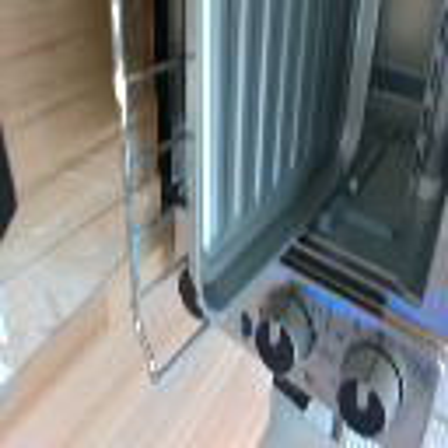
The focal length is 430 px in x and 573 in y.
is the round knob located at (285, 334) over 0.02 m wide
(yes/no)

Yes.

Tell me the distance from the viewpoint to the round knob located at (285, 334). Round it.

The round knob located at (285, 334) has a depth from the camera of 0.27 m.

